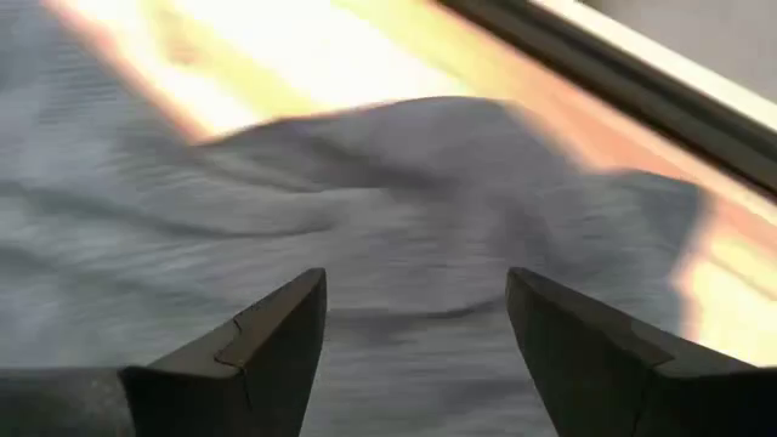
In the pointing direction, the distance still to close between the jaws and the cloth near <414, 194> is 129 mm.
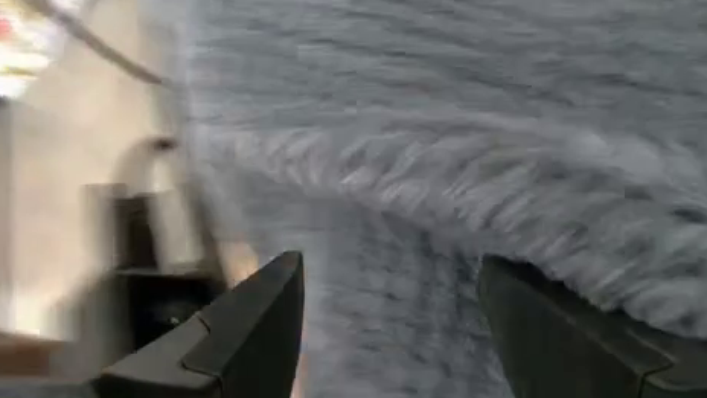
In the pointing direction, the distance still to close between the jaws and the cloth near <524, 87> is 23 mm.
